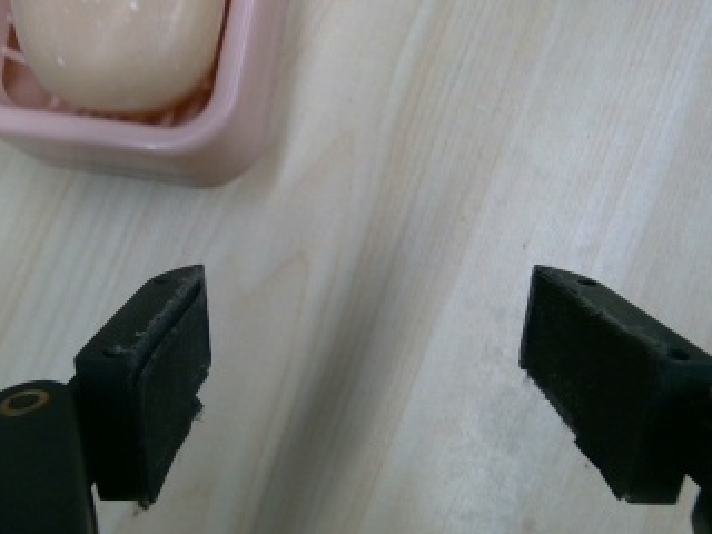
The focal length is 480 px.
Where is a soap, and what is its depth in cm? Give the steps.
Pixel: (121, 43)
Edges: (25, 56), (214, 56)
Span in pixels = 214 - 25 = 189 px
Actual span: about 4.8 cm
Depth = focal length * actual span / span in pixels = 480 * 4.8 / 189 = 12.2 cm
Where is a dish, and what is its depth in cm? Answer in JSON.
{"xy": [188, 152], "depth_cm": 12.7}
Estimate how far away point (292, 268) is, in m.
0.157
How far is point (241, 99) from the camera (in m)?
0.129
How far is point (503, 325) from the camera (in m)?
0.154
